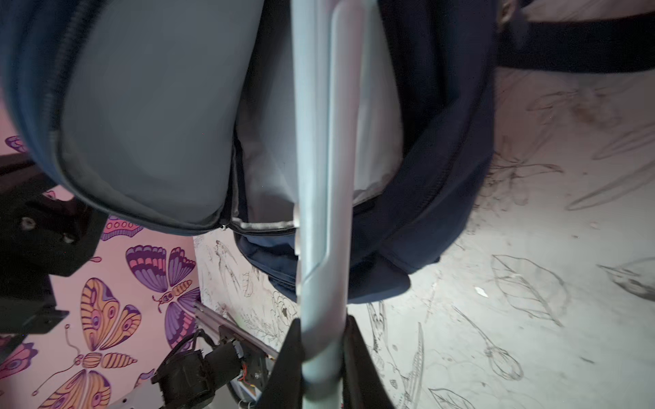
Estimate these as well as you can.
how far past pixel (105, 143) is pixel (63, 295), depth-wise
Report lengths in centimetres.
40.5 centimetres
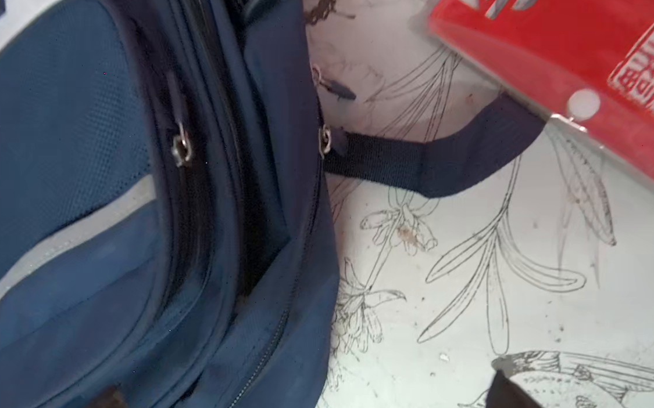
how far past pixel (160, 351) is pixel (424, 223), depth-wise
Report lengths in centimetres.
5.3 centimetres
